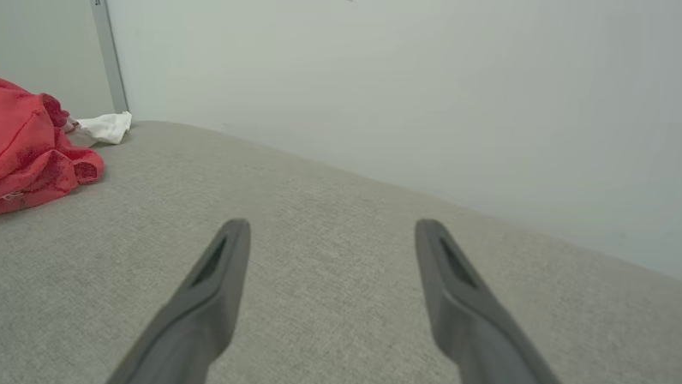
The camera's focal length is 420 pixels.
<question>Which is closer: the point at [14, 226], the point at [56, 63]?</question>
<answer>point at [14, 226]</answer>
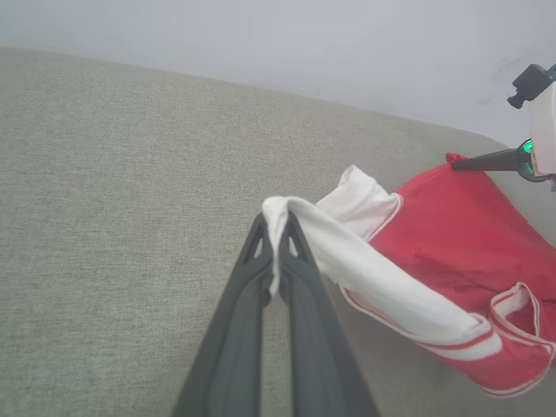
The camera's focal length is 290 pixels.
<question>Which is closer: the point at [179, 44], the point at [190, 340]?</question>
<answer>point at [190, 340]</answer>
